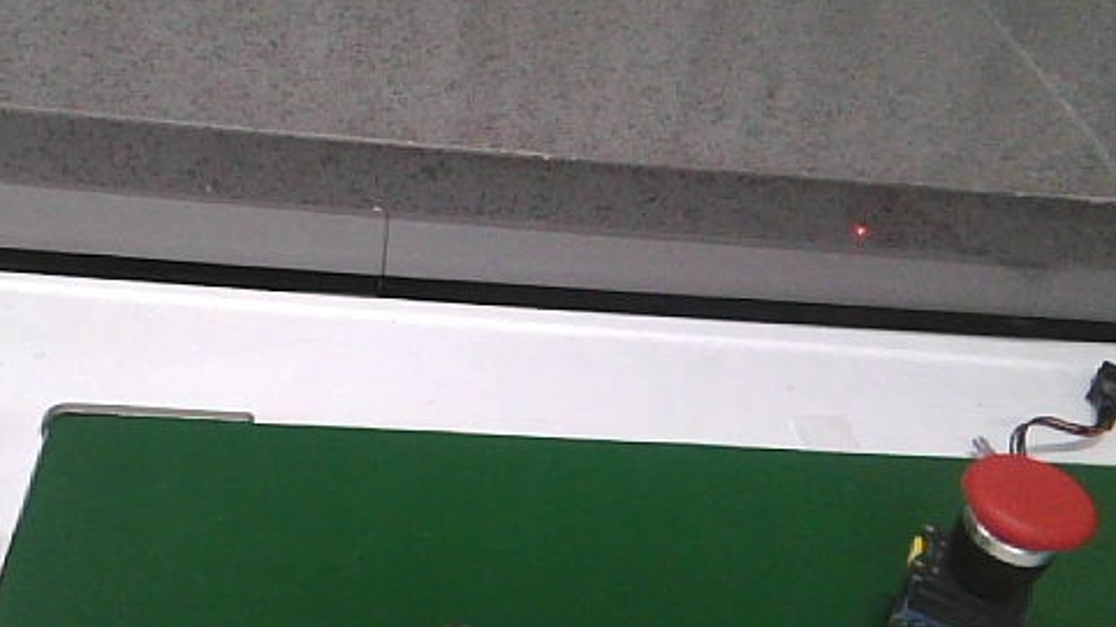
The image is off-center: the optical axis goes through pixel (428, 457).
Report x, y, z in centimeters for the red button, relative to the camera, with axes x right, y down, z forward. Answer: (18.7, 1.3, 35.9)
